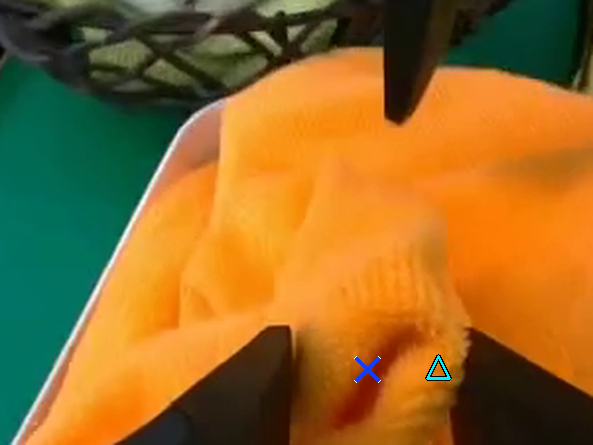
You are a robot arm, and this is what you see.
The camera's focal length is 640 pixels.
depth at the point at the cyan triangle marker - 9 cm.
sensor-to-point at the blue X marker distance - 10 cm.
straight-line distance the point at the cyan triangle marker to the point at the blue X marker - 1 cm.
